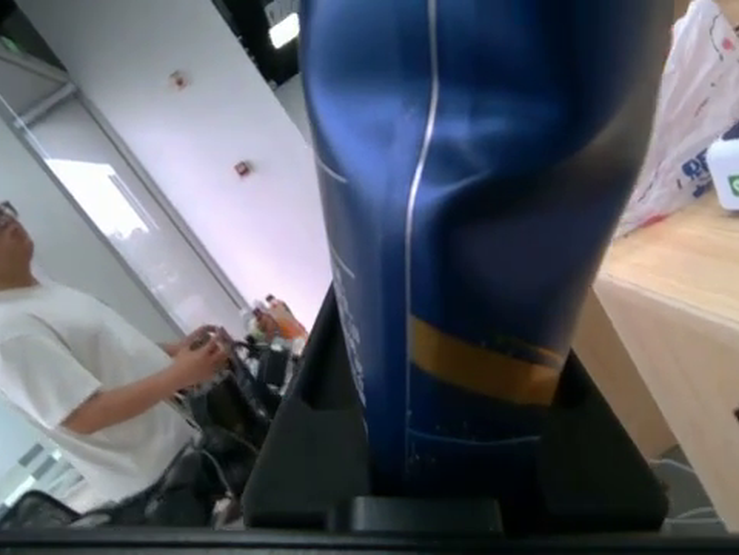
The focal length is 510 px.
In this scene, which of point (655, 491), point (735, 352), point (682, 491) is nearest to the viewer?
point (655, 491)

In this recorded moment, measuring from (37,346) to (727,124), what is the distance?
118.9 cm

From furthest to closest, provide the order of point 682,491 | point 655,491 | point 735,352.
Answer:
point 682,491 → point 735,352 → point 655,491

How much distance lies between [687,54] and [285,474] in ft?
1.82

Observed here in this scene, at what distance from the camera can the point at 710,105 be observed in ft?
1.49

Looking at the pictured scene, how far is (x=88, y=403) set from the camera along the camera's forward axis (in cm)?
105.5

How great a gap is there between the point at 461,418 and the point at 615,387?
1513 millimetres

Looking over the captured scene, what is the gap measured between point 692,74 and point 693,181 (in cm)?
10.1

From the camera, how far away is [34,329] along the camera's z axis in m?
1.04

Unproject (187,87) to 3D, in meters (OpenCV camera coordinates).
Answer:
(-1.346, -1.400, 3.723)

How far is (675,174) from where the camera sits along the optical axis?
0.46 m

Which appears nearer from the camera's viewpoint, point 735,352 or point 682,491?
point 735,352

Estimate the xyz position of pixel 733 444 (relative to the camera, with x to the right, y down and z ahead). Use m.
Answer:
(0.288, 0.132, 0.382)

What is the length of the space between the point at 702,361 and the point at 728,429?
0.232 ft

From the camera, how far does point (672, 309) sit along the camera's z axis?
354 millimetres

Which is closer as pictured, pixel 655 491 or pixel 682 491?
pixel 655 491

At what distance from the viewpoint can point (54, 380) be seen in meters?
1.03

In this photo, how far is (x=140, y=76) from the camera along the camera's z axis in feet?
12.14

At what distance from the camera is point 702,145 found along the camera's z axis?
17.69 inches

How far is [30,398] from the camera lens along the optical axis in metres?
1.01

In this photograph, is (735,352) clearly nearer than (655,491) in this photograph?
No

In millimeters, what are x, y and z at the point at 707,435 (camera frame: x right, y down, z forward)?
(298, 140, 428)
